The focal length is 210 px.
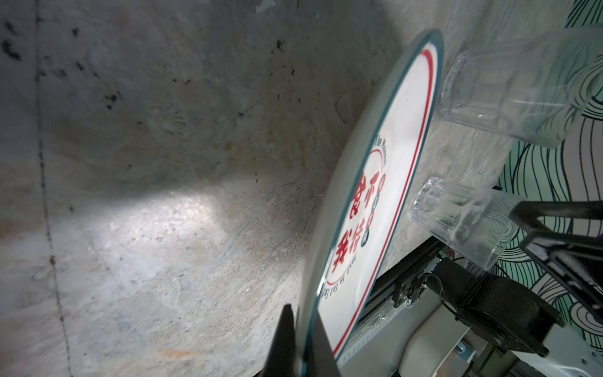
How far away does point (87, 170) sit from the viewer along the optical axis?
8.9 cm

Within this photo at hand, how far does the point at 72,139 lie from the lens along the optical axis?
83mm

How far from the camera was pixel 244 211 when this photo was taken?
5.49 inches

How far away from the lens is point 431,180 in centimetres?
27.4

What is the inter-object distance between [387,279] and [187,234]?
0.30m

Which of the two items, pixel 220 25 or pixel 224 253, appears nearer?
pixel 220 25

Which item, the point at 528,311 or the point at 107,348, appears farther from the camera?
the point at 528,311

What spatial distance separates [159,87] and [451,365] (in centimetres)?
79.9

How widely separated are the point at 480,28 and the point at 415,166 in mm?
150

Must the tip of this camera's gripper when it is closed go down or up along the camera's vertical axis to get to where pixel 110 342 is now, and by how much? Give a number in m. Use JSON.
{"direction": "down", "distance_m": 0.030}

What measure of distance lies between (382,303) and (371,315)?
0.03m

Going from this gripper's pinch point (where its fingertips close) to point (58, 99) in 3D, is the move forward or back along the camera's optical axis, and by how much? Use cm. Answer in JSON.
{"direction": "back", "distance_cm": 1.7}

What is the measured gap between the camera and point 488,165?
1.297 ft

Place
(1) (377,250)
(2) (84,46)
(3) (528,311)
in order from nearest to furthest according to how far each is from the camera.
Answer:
(2) (84,46) < (1) (377,250) < (3) (528,311)

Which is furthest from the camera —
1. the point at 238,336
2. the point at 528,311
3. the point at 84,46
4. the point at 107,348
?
the point at 528,311

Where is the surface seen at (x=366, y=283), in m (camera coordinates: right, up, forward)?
(0.069, -0.083, 0.209)

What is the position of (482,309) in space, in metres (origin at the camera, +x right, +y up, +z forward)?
(0.264, -0.153, 0.299)

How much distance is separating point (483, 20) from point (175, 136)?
0.29 meters

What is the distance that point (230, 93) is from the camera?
0.11 metres

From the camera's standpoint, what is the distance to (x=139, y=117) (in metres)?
0.09

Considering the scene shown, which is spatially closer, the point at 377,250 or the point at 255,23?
the point at 255,23

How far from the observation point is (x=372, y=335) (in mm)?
370

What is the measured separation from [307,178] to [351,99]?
6.2cm

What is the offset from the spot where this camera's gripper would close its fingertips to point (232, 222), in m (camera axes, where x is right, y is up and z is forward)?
(-0.041, 0.033, 0.044)

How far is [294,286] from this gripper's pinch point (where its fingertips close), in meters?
0.11

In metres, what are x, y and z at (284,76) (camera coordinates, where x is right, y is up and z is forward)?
(-0.007, 0.063, 0.120)

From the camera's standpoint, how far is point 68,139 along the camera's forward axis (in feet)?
0.27
